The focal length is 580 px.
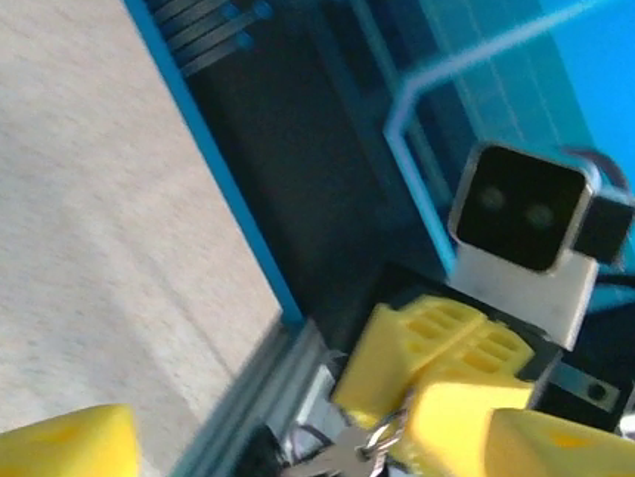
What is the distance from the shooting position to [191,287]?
58.1 cm

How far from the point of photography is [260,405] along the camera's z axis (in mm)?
621

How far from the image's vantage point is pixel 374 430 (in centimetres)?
15.0

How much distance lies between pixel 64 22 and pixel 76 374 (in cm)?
33.9

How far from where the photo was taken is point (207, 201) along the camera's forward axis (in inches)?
26.18

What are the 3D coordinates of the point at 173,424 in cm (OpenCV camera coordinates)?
(-12.4, 15.9, 49.1)

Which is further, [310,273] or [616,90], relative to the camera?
[310,273]

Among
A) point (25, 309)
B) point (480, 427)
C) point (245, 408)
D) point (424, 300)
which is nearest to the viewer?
point (480, 427)

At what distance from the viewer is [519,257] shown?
21.5 cm

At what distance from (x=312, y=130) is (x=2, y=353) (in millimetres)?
446

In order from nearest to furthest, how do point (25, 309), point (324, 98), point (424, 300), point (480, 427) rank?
1. point (480, 427)
2. point (424, 300)
3. point (25, 309)
4. point (324, 98)

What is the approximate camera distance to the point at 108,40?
23.44 inches

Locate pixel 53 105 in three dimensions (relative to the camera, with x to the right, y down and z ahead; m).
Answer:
(-0.231, -0.116, 0.491)

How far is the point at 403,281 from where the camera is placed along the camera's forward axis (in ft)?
0.746

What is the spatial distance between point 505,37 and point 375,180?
21.7cm

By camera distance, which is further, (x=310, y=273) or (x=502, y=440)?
(x=310, y=273)

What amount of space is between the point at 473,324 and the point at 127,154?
45.4 centimetres

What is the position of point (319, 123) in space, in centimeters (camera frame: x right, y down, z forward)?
(0.2, -14.2, 70.5)

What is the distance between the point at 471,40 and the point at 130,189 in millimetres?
396

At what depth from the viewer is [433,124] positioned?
26.39 inches

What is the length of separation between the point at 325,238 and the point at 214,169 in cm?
16.8

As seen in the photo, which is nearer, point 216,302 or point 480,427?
point 480,427

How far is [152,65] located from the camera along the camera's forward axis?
2.153 ft
